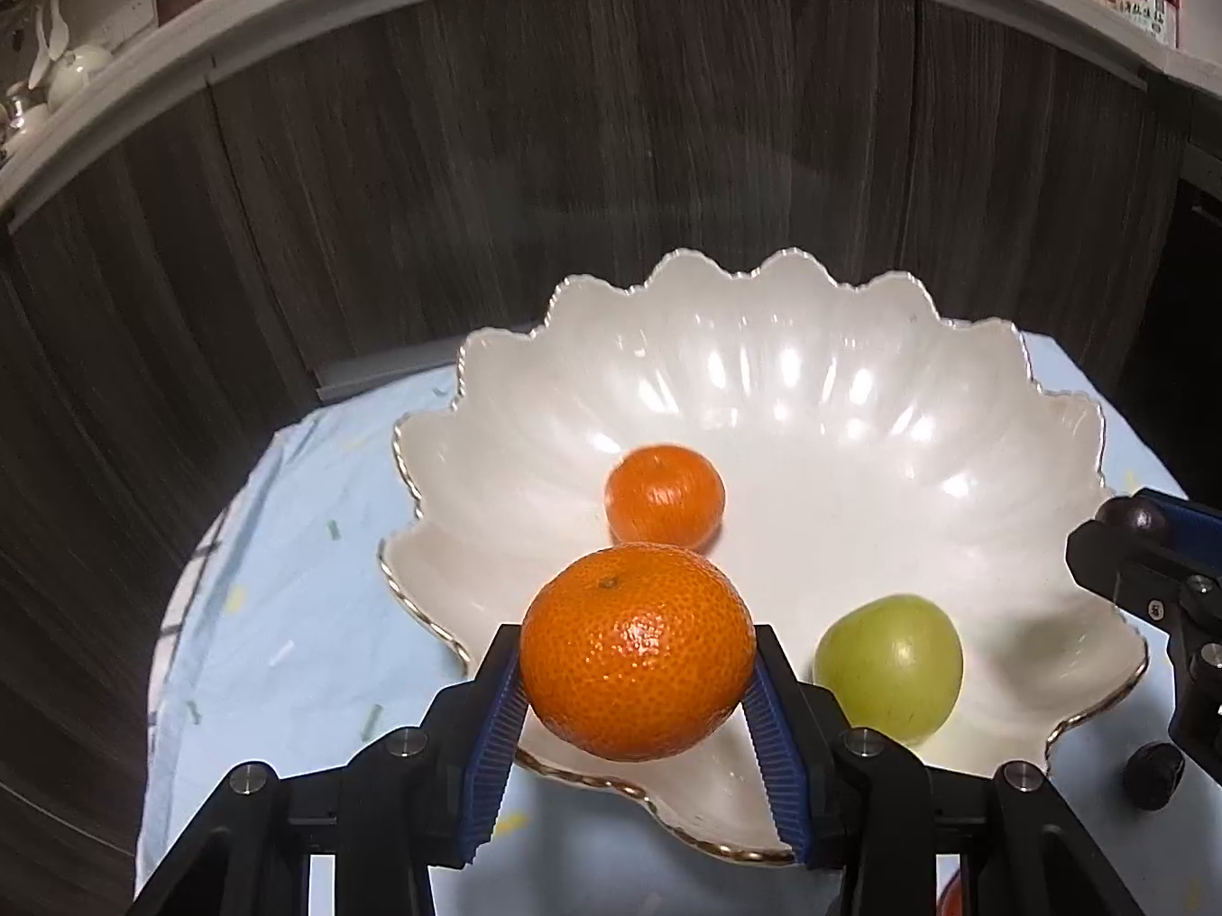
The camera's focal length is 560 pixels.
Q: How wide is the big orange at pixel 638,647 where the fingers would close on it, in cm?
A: 4.4 centimeters.
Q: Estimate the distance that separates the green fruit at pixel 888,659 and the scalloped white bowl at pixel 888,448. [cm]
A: 14.9 centimeters.
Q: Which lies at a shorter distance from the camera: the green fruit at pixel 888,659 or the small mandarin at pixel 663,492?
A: The green fruit.
